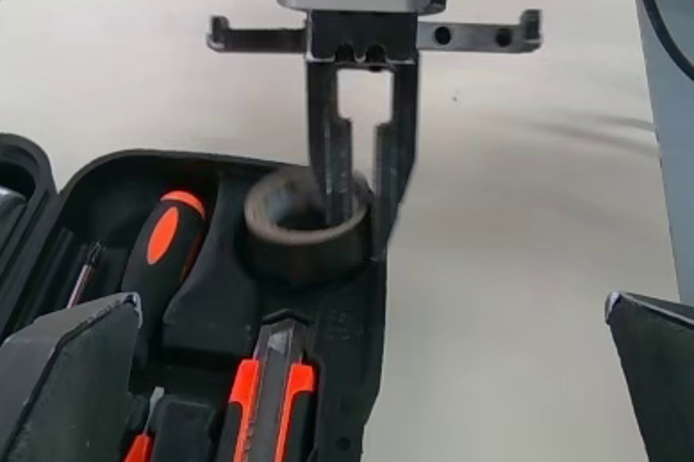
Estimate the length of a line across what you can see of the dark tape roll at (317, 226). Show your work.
Actual span ~ 4.7 cm
Endpoints: (247, 226), (368, 226)
Span in pixels = 368 - 247 = 121 px
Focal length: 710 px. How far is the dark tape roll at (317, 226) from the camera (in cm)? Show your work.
Distance = focal length * actual span / span in pixels = 710 * 4.7 / 121 = 27.6 cm
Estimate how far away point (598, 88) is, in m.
0.367
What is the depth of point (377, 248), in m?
0.277
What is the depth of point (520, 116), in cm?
35.5
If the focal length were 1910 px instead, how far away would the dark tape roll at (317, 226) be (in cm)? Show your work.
Distance = focal length * actual span / span in pixels = 1910 * 4.7 / 121 = 74.2 cm
